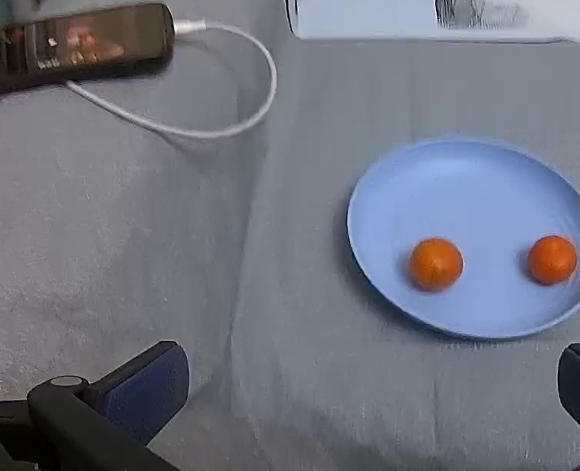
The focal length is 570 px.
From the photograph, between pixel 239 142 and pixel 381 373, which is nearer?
pixel 381 373

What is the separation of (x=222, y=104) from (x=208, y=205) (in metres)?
0.075

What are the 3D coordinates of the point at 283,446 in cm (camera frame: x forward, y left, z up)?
(35.0, 0.7, -13.5)

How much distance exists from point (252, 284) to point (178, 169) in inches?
4.63

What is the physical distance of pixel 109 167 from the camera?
31.0 cm

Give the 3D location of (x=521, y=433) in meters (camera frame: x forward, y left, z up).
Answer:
(0.331, -0.145, -0.131)

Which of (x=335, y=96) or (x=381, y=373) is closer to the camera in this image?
(x=381, y=373)

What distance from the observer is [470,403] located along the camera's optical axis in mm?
350

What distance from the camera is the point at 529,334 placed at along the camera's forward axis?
1.179ft

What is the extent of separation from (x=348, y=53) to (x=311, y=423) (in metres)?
0.426

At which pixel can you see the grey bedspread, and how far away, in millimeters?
(73, 190), 294 millimeters

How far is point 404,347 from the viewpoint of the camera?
1.253 feet

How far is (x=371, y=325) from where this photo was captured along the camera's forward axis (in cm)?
39.5

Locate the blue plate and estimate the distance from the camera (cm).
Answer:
(471, 174), 46.8 cm

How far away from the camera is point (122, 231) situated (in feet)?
0.978

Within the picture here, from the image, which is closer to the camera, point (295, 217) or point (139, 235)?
point (139, 235)

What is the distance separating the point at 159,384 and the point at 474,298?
0.312 meters

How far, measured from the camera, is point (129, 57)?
0.341m

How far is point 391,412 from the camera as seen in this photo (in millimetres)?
355
